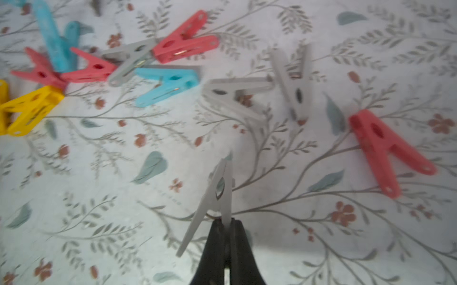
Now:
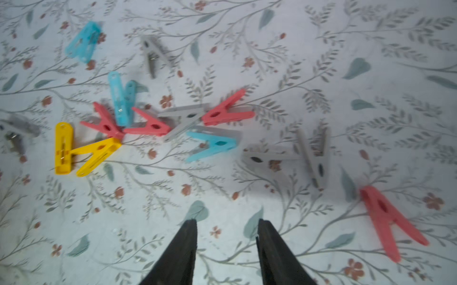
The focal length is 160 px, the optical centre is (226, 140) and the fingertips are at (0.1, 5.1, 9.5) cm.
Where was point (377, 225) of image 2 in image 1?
[371, 158]
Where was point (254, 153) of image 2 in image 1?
[216, 84]
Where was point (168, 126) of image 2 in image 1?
[113, 65]
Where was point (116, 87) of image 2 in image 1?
[46, 23]
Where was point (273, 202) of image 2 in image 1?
[243, 144]
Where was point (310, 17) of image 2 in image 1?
out of view
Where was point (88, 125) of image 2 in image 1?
[20, 74]
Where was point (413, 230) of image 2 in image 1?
[417, 156]
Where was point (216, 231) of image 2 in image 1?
[177, 184]
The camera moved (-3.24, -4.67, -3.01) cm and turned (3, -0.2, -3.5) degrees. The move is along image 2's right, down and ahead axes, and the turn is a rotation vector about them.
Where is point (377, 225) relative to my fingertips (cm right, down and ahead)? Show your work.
Same point in image 1: (371, 158)
Lens distortion: small, but non-square pixels can throw off triangulation
Depth by eye ~ 14.0 cm
Right of the camera ~ 13.3 cm
Down from the camera ~ 7.0 cm
Offset = (right, down, depth) - fingertips = (13.3, 7.0, 14.0) - (0.1, 5.1, 9.5) = (13.2, 1.9, 4.5) cm
Between the fingers? no
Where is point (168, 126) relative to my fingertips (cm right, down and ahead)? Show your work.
Same point in image 1: (113, 65)
Lens distortion: small
With the camera's turn undone = (113, 65) rotated by (-3, 0.2, 3.5) degrees = (121, 69)
Disparity in y = 69 - 126 = -57 px
Pixels from centre = 69 - 140 = -71 px
Depth = (focal length * move down - pixels from centre * move ahead) / disparity = (160 * (-4.67) - (-71) * (-3.01)) / (-57) = (-747.2 - 213.71) / (-57) = -960.91 / (-57) = 16.9 cm
Right of the camera = (x - centre x) * depth / focal length = (168 - 226) * 16.9 / 160 = -6.1 cm
Down from the camera = (y - centre y) * depth / focal length = (126 - 140) * 16.9 / 160 = -1.5 cm
Offset = (right, down, depth) - fingertips = (-6.1, -1.5, 16.9) - (0.1, 5.1, 9.5) = (-6.2, -6.6, 7.4) cm
Between the fingers? no
